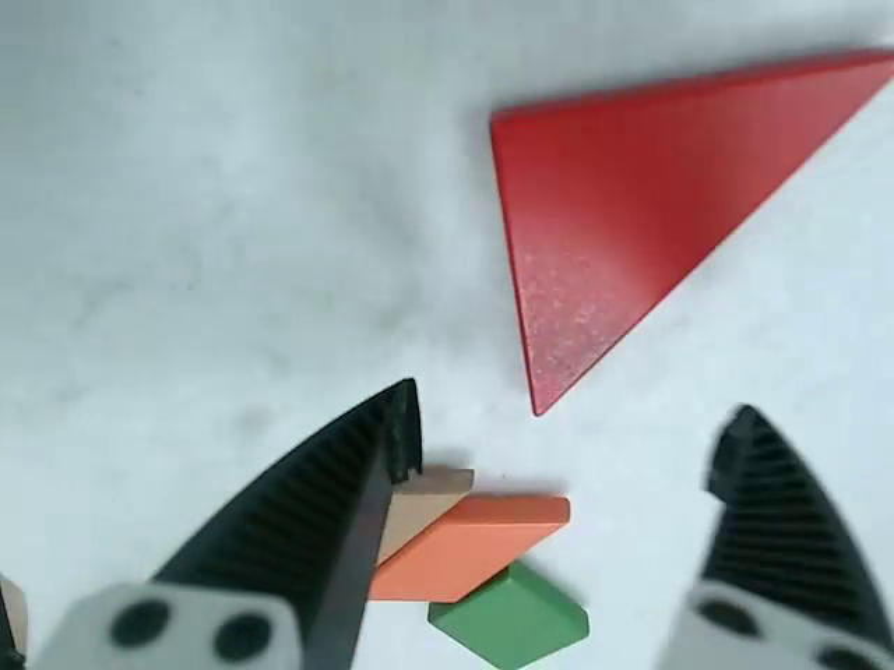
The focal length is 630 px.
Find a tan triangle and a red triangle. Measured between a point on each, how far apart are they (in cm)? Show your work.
Tan triangle: pixel (421, 501), depth: about 16.6 cm
Red triangle: pixel (625, 184), depth: about 12.4 cm
Difference in the image plane: about 8.5 cm
Depth difference = 16.6 - 12.4 = 4.2 cm
Straight-line distance = sqrt(difference in the image plane^2 + depth difference^2) = sqrt(8.5^2 + 4.2^2) = 9.5 cm
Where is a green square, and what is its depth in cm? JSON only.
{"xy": [517, 620], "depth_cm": 19.1}
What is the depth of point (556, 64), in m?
0.114
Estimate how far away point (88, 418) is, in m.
0.167
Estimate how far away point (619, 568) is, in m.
0.179
